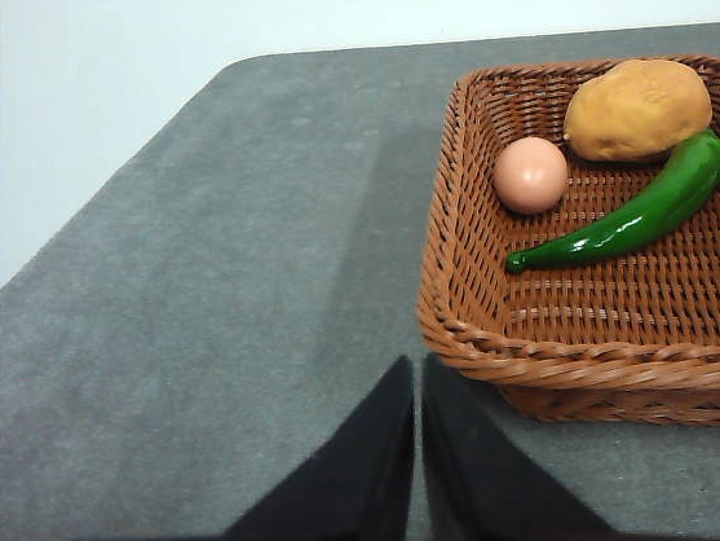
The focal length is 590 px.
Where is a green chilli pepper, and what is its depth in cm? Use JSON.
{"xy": [635, 215], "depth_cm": 30.5}
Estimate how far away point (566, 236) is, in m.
0.304
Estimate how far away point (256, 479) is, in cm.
23.4
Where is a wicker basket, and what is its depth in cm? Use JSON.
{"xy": [615, 366], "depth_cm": 19.0}
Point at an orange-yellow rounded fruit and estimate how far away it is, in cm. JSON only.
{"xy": [637, 110], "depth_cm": 35.2}
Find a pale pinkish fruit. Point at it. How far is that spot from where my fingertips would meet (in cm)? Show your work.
Where the fingertips would meet: at (422, 372), depth ≈ 12.3 cm
Pale pinkish fruit: at (531, 174), depth ≈ 33.2 cm
Ahead = object depth − fingertip depth = 33.2 − 12.3 = 20.9 cm
Right of the fingertips ≈ 6.3 cm
Down from the fingertips ≈ -6.2 cm
Distance = √(ahead² + right² + down²) = √(20.9² + 6.3² + (-6.2)²) = 22.7 cm
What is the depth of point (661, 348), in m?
0.192
